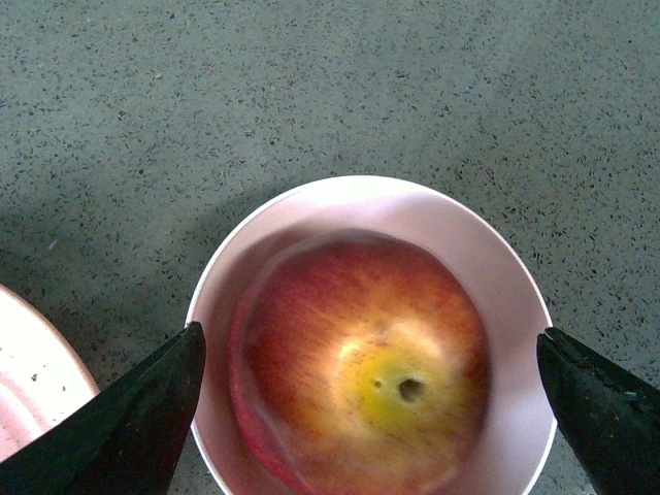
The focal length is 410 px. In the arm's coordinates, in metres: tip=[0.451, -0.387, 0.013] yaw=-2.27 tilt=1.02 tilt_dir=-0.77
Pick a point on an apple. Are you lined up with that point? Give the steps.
Apple: at (361, 371)
Going straight down, the gripper lands at: (361, 344)
Error right in the image ≈ -0.001 m
Error up in the image ≈ -0.007 m
Image right, in the arm's axes = (cos(yaw), sin(yaw)) = (cos(-2.27), sin(-2.27)) = (-0.644, -0.765)
Image up, in the arm's axes = (-sin(yaw), cos(yaw)) = (0.765, -0.644)
Move = error right × image right + error up × image up = -0.001 × (-0.644, -0.765) + (-0.007) × (0.765, -0.644) = (-0.005, 0.005) m
Goal = tip + move = (0.451, -0.387) + (-0.005, 0.005) = (0.446, -0.382) m
Distance to move = √((-0.005)² + 0.005²) = 0.007 m
Lined up (within 0.02 m)? 0.007 < 0.02, so yes
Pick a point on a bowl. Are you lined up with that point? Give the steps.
Bowl: at (410, 211)
Going straight down, the gripper lands at: (361, 344)
Error right in the image ≈ 0.018 m
Error up in the image ≈ 0.047 m
Image right, in the arm's axes = (cos(yaw), sin(yaw)) = (cos(-2.27), sin(-2.27)) = (-0.644, -0.765)
Image up, in the arm's axes = (-sin(yaw), cos(yaw)) = (0.765, -0.644)
Move = error right × image right + error up × image up = 0.018 × (-0.644, -0.765) + 0.047 × (0.765, -0.644) = (0.024, -0.044) m
Goal = tip + move = (0.451, -0.387) + (0.024, -0.044) = (0.475, -0.431) m
Distance to move = √(0.024² + (-0.044)²) = 0.050 m
Lined up (within 0.02 m)? 0.050 ≥ 0.02, so no
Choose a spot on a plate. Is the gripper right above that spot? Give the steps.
Plate: at (46, 384)
Going straight down, the gripper lands at: (361, 344)
Error right in the image ≈ -0.096 m
Error up in the image ≈ -0.006 m
Image right, in the arm's axes = (cos(yaw), sin(yaw)) = (cos(-2.27), sin(-2.27)) = (-0.644, -0.765)
Image up, in the arm's axes = (-sin(yaw), cos(yaw)) = (0.765, -0.644)
Move = error right × image right + error up × image up = -0.096 × (-0.644, -0.765) + (-0.006) × (0.765, -0.644) = (0.057, 0.077) m
Goal = tip + move = (0.451, -0.387) + (0.057, 0.077) = (0.508, -0.310) m
Distance to move = √(0.057² + 0.077²) = 0.096 m
Lined up (within 0.02 m)? 0.096 ≥ 0.02, so no
